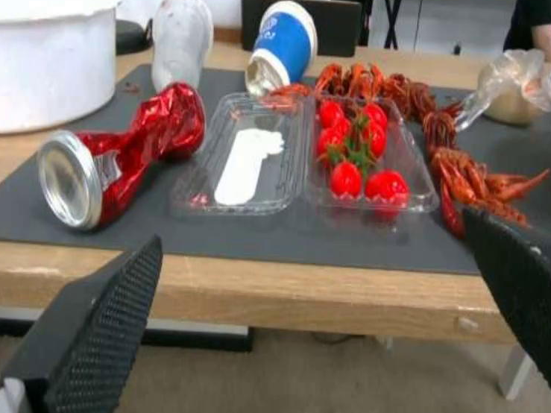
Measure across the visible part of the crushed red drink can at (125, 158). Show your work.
Actual size ≈ 14.0 cm
Edge pixels: (43, 193), (204, 126)
Size in the image = √((204 - 43)² + (193 - 126)²) = 174 px
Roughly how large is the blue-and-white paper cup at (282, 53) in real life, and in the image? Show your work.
Actual size ≈ 11.9 cm
Edge pixels: (272, 89), (298, 4)
Size in the image = √((298 - 272)² + (89 - 4)²) = 89 px
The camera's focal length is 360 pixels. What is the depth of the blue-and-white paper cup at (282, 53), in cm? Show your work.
Distance = focal length × actual size / size in the image = 360 × 11.9 / 89 = 48.1 cm
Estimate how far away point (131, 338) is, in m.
0.099
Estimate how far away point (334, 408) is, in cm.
105.8
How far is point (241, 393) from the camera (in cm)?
107.5
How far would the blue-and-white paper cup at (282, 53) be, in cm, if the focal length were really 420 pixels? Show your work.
Distance = focal length × actual size / size in the image = 420 × 11.9 / 89 = 56.2 cm
